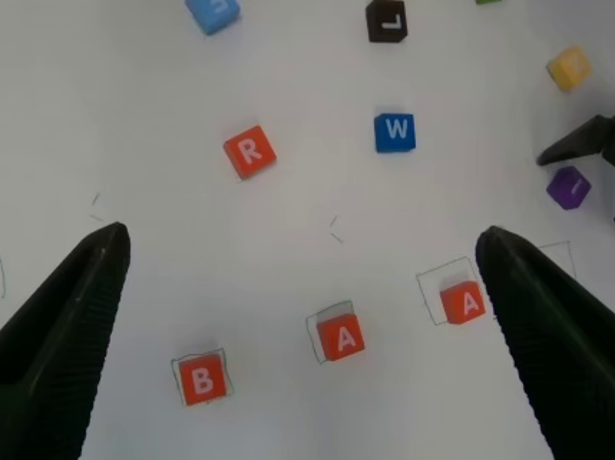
The yellow block is approximately 3.7 cm in width.
In this image, the depth of the yellow block is roughly 43.5 cm.
